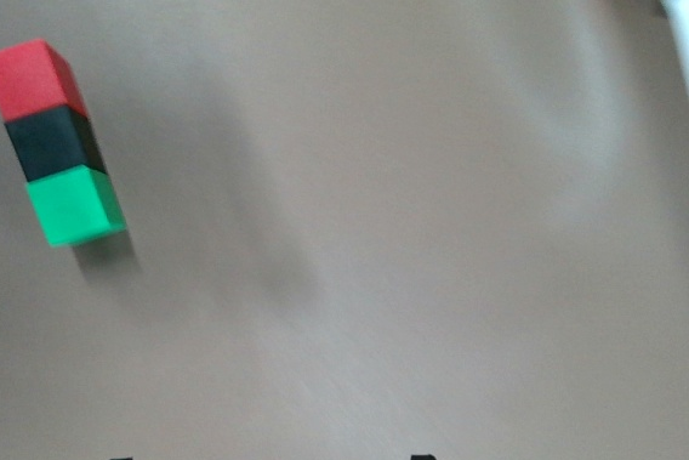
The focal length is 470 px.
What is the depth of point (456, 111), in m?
0.30
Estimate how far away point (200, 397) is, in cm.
30.8
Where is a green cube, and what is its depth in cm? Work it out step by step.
Pixel: (75, 205)
Edges: (39, 218), (114, 193)
Size in the image = √((114 - 39)² + (218 - 193)²) = 79 px
Actual size ≈ 4.4 cm
Distance from the camera = focal length · actual size / size in the image = 470 · 4.4 / 79 = 26.2 cm
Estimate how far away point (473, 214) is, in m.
0.31
